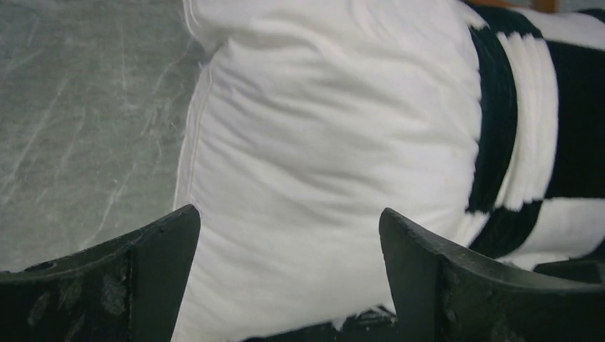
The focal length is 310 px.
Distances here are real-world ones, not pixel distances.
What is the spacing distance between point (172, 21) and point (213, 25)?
0.25 m

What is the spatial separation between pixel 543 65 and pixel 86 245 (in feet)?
1.73

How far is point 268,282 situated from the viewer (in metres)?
0.23

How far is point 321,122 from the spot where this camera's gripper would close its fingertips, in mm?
74

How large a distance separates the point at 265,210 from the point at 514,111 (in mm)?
238

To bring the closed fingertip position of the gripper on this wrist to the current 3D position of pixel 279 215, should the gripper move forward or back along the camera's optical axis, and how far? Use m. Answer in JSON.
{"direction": "forward", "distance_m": 0.069}

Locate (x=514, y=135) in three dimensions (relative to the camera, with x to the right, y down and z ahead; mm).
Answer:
(192, -34, 276)

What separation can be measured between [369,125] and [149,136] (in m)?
0.30

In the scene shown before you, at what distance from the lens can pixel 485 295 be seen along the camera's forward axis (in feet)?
0.20

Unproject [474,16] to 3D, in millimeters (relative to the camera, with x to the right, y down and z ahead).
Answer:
(161, -146, 283)

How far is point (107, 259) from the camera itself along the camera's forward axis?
7.9cm

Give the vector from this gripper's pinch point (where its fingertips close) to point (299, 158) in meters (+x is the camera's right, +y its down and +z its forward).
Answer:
(0.004, -0.027, 0.058)

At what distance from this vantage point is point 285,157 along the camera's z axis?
208 millimetres

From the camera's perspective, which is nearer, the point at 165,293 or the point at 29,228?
the point at 165,293

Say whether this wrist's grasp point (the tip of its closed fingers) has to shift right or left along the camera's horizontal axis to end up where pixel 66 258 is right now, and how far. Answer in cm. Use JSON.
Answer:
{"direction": "left", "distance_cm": 5.7}

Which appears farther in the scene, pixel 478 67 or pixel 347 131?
pixel 478 67

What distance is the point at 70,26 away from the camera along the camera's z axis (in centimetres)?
36.4

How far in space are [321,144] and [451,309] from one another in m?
0.14

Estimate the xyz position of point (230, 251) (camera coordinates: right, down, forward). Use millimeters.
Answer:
(-54, 59, 232)

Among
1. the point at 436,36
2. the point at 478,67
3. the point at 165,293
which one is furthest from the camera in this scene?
the point at 478,67

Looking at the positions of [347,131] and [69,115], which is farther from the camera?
[69,115]

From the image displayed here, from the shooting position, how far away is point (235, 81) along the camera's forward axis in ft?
0.67

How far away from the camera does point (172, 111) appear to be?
15.52 inches

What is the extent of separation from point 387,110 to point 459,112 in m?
0.08

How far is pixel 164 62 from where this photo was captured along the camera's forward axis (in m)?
0.39

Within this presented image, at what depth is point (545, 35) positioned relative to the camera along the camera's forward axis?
312mm

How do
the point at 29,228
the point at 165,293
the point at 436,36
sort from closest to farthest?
the point at 165,293 → the point at 436,36 → the point at 29,228
